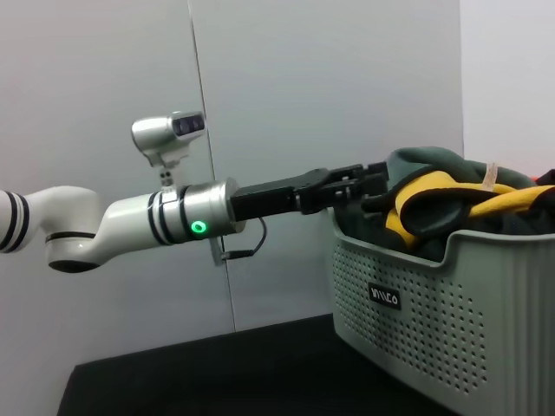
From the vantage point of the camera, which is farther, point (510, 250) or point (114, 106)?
point (114, 106)

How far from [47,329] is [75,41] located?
0.37m

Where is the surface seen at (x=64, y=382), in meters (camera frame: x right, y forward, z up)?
(-0.294, 0.712, -0.232)

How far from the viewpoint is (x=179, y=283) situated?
73.7 centimetres

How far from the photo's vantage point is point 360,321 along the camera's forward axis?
62.7 cm

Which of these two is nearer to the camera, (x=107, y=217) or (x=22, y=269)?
(x=107, y=217)

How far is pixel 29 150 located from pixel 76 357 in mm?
282

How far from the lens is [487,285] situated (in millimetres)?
432

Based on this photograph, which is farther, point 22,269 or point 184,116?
point 22,269

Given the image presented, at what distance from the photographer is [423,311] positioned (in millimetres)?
509

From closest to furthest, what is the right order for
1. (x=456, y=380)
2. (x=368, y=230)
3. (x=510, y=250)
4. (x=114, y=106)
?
(x=510, y=250) → (x=456, y=380) → (x=368, y=230) → (x=114, y=106)

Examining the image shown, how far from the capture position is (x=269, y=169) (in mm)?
736

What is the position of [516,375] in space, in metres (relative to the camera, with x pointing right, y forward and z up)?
(0.189, 0.431, -0.135)

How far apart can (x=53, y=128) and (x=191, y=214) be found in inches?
11.13

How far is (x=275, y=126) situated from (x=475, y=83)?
293 millimetres

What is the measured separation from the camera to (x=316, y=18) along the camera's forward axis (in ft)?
2.35

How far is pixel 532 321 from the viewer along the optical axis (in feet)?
1.37

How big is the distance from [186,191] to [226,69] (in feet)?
0.85

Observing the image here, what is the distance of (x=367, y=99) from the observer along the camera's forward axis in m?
0.75

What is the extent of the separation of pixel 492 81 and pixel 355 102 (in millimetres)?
186

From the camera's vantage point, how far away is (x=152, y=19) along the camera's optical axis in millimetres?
665

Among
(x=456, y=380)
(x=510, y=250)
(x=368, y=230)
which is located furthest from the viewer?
(x=368, y=230)

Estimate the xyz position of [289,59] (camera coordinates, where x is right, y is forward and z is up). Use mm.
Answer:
(8, 716, 205)
